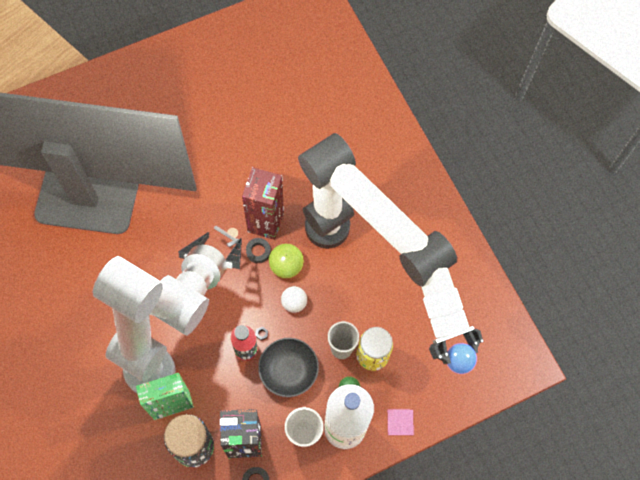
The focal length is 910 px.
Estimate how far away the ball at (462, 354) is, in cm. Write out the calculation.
Real span ≈ 5.6 cm
Endpoints: (461, 373), (463, 344)
Span in the image = √((463 - 461)² + (373 - 344)²) = 29 px
Distance = focal length × real span / span in the image = 910 × 5.6 / 29 = 175.7 cm
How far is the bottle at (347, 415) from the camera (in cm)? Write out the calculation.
Real span ≈ 8.2 cm
Endpoints: (327, 408), (368, 424)
Span in the image = √((368 - 327)² + (424 - 408)²) = 44 px
Distance = focal length × real span / span in the image = 910 × 8.2 / 44 = 169.6 cm
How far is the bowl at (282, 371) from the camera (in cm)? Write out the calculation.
Real span ≈ 12.6 cm
Endpoints: (267, 388), (308, 346)
Span in the image = √((308 - 267)² + (388 - 346)²) = 59 px
Distance = focal length × real span / span in the image = 910 × 12.6 / 59 = 194.3 cm
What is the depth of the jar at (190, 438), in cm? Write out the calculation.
Real span ≈ 8.3 cm
Endpoints: (173, 456), (204, 425)
Span in the image = √((204 - 173)² + (456 - 425)²) = 44 px
Distance = focal length × real span / span in the image = 910 × 8.3 / 44 = 171.7 cm
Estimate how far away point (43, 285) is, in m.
2.031
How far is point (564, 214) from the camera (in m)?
2.822
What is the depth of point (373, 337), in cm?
188.5
